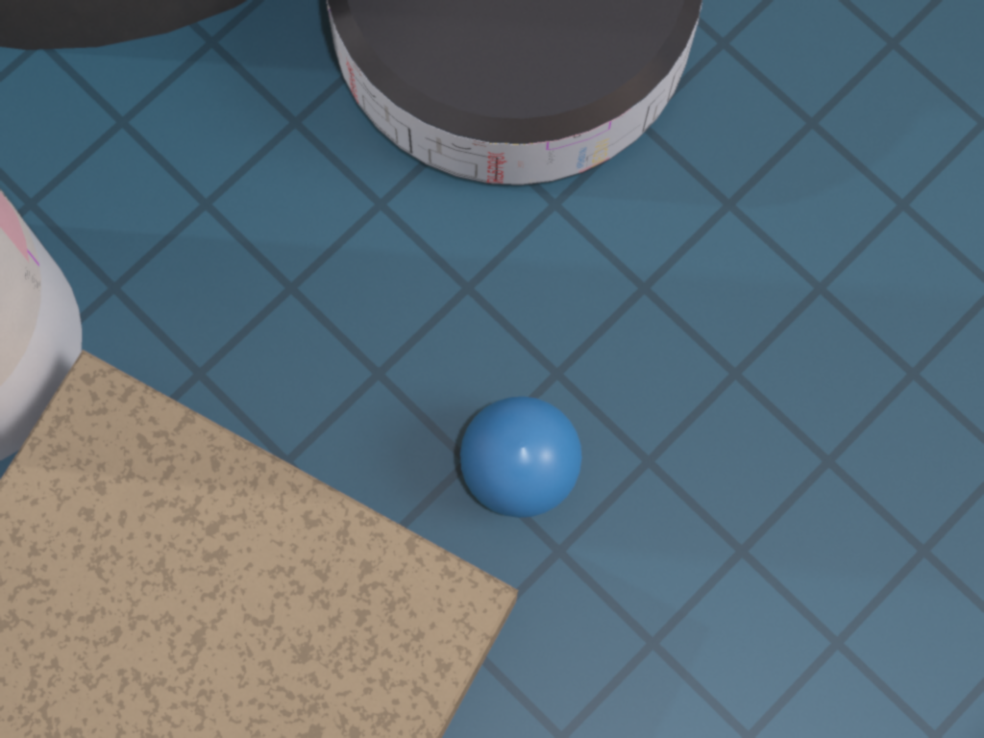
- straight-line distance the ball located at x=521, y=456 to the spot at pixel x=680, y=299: 6 cm
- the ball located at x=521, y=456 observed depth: 38 cm
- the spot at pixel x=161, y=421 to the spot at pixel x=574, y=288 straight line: 10 cm
